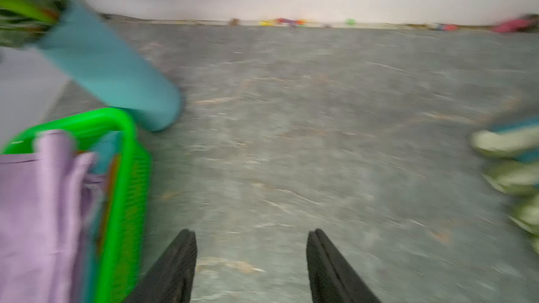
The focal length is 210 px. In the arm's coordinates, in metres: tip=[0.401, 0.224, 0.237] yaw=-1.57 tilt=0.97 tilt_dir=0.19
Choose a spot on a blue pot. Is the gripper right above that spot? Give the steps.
Blue pot: at (83, 47)
Spot straight below the gripper: (288, 245)
Offset right in the image ≈ -0.217 m
Offset up in the image ≈ 0.196 m
Image right, in the arm's axes = (cos(yaw), sin(yaw)) = (cos(-1.57), sin(-1.57)) = (0.001, -1.000)
Image up, in the arm's axes = (-sin(yaw), cos(yaw)) = (1.000, 0.001)
Move = offset right × image right + offset up × image up = -0.217 × (0.001, -1.000) + 0.196 × (1.000, 0.001) = (0.196, 0.217) m
New position = tip + move = (0.401, 0.224) + (0.196, 0.217) = (0.597, 0.441) m
Distance to move = √(0.196² + 0.217²) = 0.292 m
Lined up (within 0.02 m)? 0.292 ≥ 0.02, so no
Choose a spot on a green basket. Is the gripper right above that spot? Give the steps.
Green basket: at (87, 125)
Spot straight below the gripper: (288, 245)
Offset right in the image ≈ -0.299 m
Offset up in the image ≈ 0.154 m
Image right, in the arm's axes = (cos(yaw), sin(yaw)) = (cos(-1.57), sin(-1.57)) = (0.001, -1.000)
Image up, in the arm's axes = (-sin(yaw), cos(yaw)) = (1.000, 0.001)
Move = offset right × image right + offset up × image up = -0.299 × (0.001, -1.000) + 0.154 × (1.000, 0.001) = (0.154, 0.299) m
New position = tip + move = (0.401, 0.224) + (0.154, 0.299) = (0.555, 0.523) m
Distance to move = √(0.154² + 0.299²) = 0.336 m
Lined up (within 0.02 m)? 0.336 ≥ 0.02, so no
